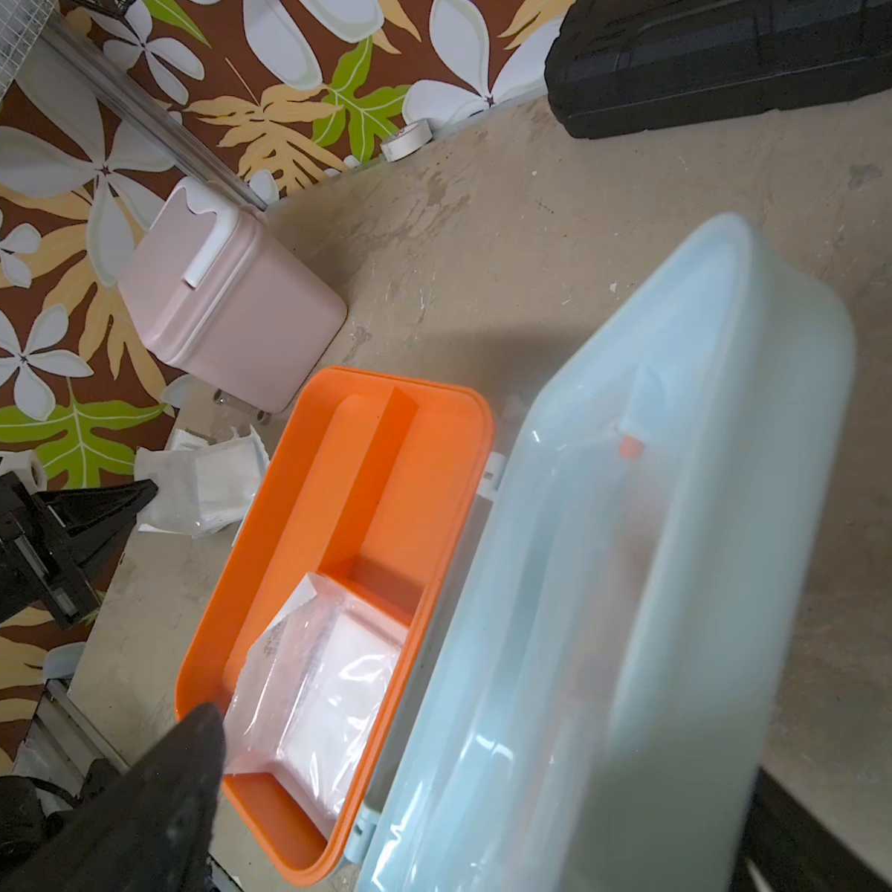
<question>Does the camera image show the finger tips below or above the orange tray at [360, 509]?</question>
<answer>below</answer>
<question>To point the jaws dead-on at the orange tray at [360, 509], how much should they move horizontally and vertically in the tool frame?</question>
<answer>4.9 cm to the left; 8.1 cm down</answer>
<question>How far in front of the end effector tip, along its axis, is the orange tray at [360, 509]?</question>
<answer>19.3 cm</answer>
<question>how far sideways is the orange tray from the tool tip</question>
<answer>4.9 cm to the left</answer>
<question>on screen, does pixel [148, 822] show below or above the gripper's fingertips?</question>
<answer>below</answer>
